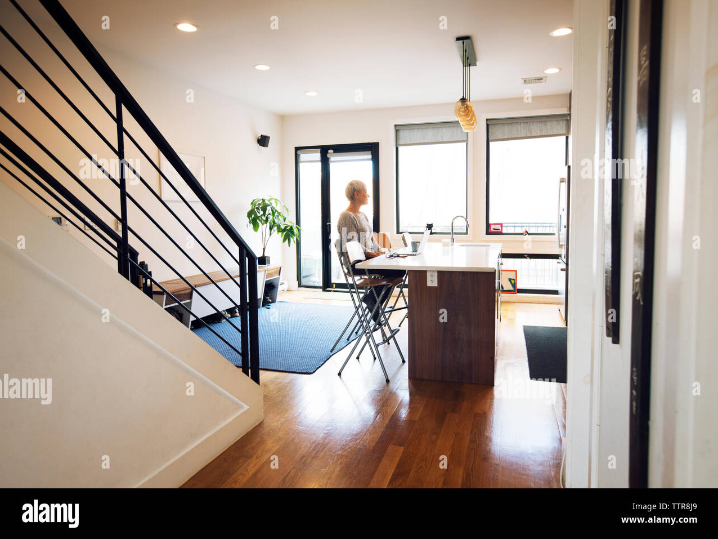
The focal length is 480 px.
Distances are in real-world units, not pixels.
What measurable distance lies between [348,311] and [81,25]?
152 inches

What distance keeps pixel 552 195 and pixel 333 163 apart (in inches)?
123

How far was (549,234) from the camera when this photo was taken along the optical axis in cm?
636

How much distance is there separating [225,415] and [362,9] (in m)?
3.01

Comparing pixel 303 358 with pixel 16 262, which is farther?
pixel 303 358

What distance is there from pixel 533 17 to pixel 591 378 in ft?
11.1

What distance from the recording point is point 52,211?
378 centimetres

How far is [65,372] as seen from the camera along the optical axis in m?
1.63

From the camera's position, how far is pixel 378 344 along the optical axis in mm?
3908

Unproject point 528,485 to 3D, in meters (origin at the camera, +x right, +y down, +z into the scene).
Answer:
(0.74, 0.95, 2.08)

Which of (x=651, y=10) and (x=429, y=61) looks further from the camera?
(x=429, y=61)

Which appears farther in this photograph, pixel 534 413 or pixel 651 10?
pixel 534 413

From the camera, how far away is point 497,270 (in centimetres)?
386

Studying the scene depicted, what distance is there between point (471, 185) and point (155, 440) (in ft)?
18.0

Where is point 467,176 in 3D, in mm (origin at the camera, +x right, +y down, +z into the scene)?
(1513, -1304, 6643)

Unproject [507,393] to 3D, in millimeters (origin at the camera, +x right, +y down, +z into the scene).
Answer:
(1003, 835, 3206)

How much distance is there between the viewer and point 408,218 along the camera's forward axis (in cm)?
699

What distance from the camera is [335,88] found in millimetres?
5754

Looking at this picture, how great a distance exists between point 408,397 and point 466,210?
13.4ft

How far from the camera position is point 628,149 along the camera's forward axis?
99 cm

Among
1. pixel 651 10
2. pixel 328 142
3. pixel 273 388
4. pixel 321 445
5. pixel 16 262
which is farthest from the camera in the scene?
pixel 328 142

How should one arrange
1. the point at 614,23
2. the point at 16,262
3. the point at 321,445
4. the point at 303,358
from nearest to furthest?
the point at 614,23 → the point at 16,262 → the point at 321,445 → the point at 303,358

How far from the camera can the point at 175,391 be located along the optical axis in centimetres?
212
